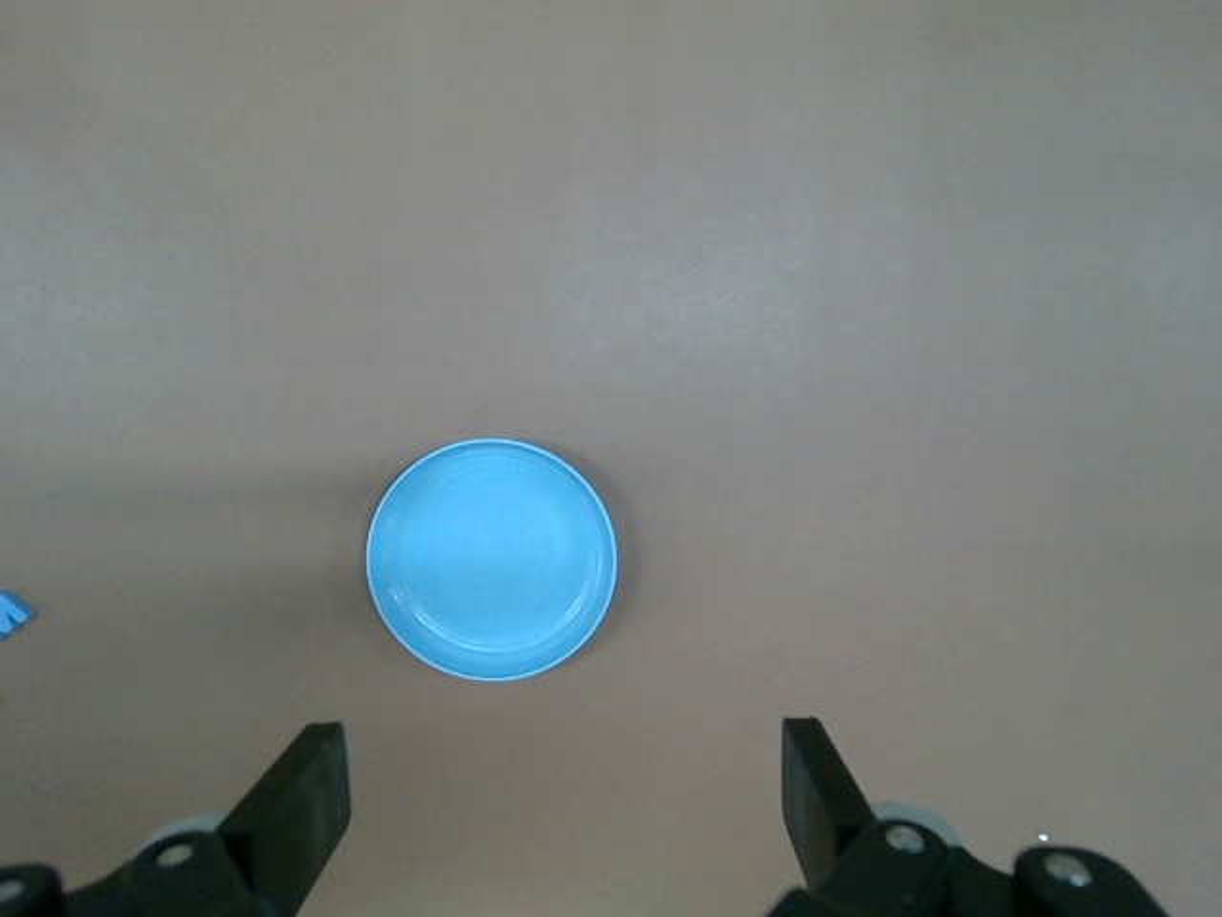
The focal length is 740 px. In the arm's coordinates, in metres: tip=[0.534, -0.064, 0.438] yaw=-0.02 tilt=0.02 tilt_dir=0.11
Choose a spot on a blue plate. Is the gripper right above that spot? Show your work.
Blue plate: pixel (489, 558)
Spot straight below the gripper: (586, 477)
Gap right in the picture ≈ -0.080 m
Gap up in the picture ≈ -0.068 m
Picture right, in the arm's axes = (cos(yaw), sin(yaw)) = (cos(-0.02), sin(-0.02)) = (1.000, -0.020)
Picture up, in the arm's axes = (-sin(yaw), cos(yaw)) = (0.020, 1.000)
Move = gap right × picture right + gap up × picture up = -0.080 × (1.000, -0.020) + (-0.068) × (0.020, 1.000) = (-0.081, -0.066) m
Goal = tip + move = (0.534, -0.064) + (-0.081, -0.066) = (0.453, -0.130) m
Length of the move = √((-0.081)² + (-0.066)²) = 0.104 m
Lined up (within 0.02 m)? 0.104 ≥ 0.02, so no
